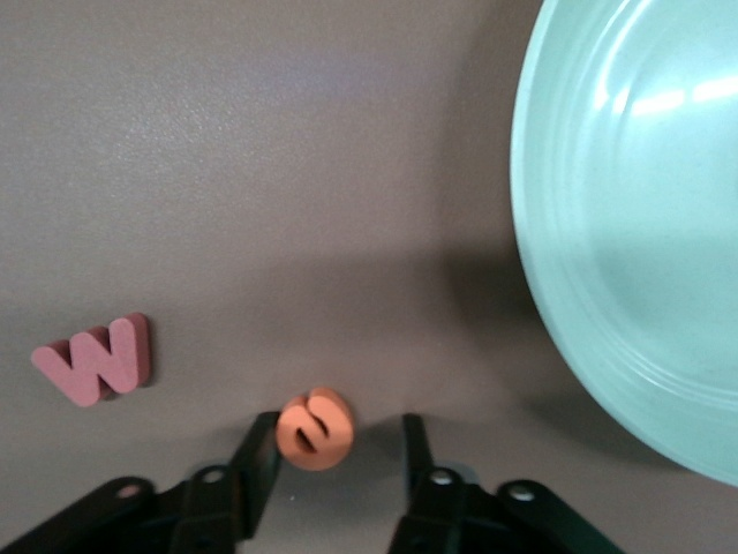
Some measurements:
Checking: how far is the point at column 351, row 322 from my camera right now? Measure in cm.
Roughly 15.0 centimeters from the viewpoint.
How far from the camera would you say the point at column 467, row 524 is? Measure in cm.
Close to 10.4 centimeters.
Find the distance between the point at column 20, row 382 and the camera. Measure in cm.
Around 15.3 centimeters.
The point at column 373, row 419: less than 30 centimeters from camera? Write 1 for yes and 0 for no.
1
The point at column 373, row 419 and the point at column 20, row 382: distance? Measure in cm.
Best guess: 12.3 centimeters.
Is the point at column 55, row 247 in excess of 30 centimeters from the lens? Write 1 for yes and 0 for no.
0
